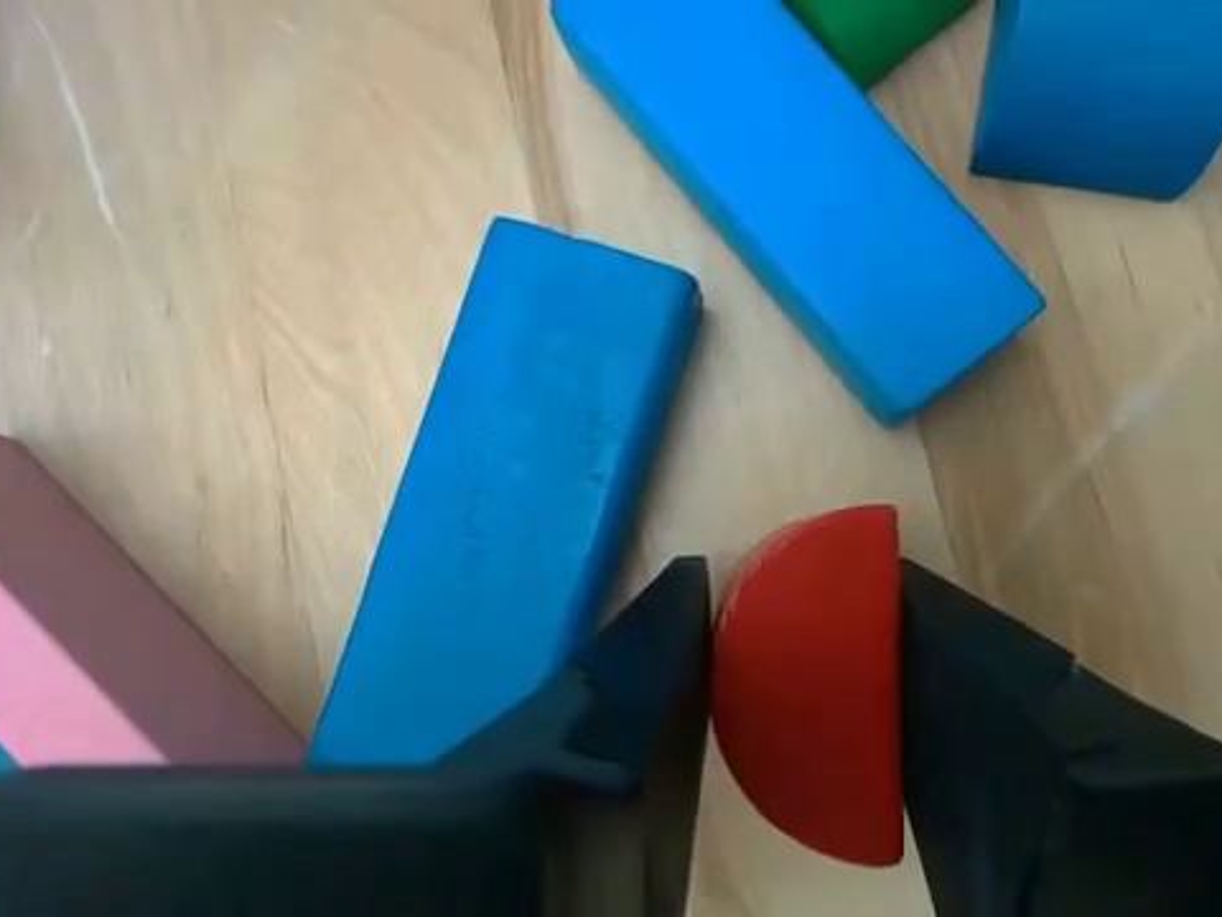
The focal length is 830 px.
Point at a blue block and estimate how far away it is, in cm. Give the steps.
Pixel: (866, 250)
Endpoints: (717, 225), (864, 99)
Apparent size = sqrt((864 - 717)^2 + (225 - 99)^2) = 194 px
Physical size ≈ 2.5 cm
Distance = focal length * physical size / apparent size = 830 * 2.5 / 194 = 10.7 cm
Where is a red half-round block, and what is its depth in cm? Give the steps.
Pixel: (805, 666)
Endpoints: (805, 521), (809, 844)
Apparent size = sqrt((809 - 805)^2 + (844 - 521)^2) = 323 px
Physical size ≈ 3.4 cm
Distance = focal length * physical size / apparent size = 830 * 3.4 / 323 = 8.7 cm
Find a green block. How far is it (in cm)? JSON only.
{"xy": [866, 49], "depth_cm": 11.4}
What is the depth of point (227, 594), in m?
0.123
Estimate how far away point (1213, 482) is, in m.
0.116
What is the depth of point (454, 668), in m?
0.105
